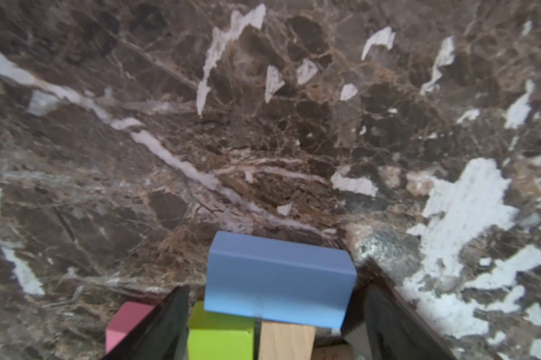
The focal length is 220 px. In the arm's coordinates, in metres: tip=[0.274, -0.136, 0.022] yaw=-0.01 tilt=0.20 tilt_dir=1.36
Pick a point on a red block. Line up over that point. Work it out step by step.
Red block: pixel (132, 312)
Going straight down, the gripper lands at: (277, 299)
Offset right in the picture ≈ -0.070 m
Offset up in the picture ≈ -0.015 m
Picture right, in the arm's axes = (cos(yaw), sin(yaw)) = (cos(-0.01), sin(-0.01)) = (1.000, -0.010)
Picture up, in the arm's axes = (-sin(yaw), cos(yaw)) = (0.010, 1.000)
Move = offset right * picture right + offset up * picture up = -0.070 * (1.000, -0.010) + (-0.015) * (0.010, 1.000) = (-0.070, -0.014) m
Target = tip + move = (0.274, -0.136) + (-0.070, -0.014) = (0.204, -0.150) m
Distance to move = sqrt((-0.070)^2 + (-0.014)^2) = 0.071 m
Lined up already (within 0.02 m)? 0.071 >= 0.02, so no
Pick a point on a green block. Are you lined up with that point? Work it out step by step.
Green block: pixel (221, 333)
Going straight down, the gripper lands at: (277, 299)
Offset right in the picture ≈ -0.026 m
Offset up in the picture ≈ -0.016 m
Picture right, in the arm's axes = (cos(yaw), sin(yaw)) = (cos(-0.01), sin(-0.01)) = (1.000, -0.010)
Picture up, in the arm's axes = (-sin(yaw), cos(yaw)) = (0.010, 1.000)
Move = offset right * picture right + offset up * picture up = -0.026 * (1.000, -0.010) + (-0.016) * (0.010, 1.000) = (-0.026, -0.016) m
Target = tip + move = (0.274, -0.136) + (-0.026, -0.016) = (0.248, -0.152) m
Distance to move = sqrt((-0.026)^2 + (-0.016)^2) = 0.031 m
Lined up (within 0.02 m)? 0.031 >= 0.02, so no
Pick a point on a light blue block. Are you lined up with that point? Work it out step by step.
Light blue block: pixel (271, 279)
Going straight down, the gripper lands at: (277, 299)
Offset right in the picture ≈ -0.002 m
Offset up in the picture ≈ 0.011 m
Picture right, in the arm's axes = (cos(yaw), sin(yaw)) = (cos(-0.01), sin(-0.01)) = (1.000, -0.010)
Picture up, in the arm's axes = (-sin(yaw), cos(yaw)) = (0.010, 1.000)
Move = offset right * picture right + offset up * picture up = -0.002 * (1.000, -0.010) + 0.011 * (0.010, 1.000) = (-0.002, 0.011) m
Target = tip + move = (0.274, -0.136) + (-0.002, 0.011) = (0.272, -0.125) m
Distance to move = sqrt((-0.002)^2 + 0.011^2) = 0.011 m
Lined up (within 0.02 m)? 0.011 < 0.02, so yes
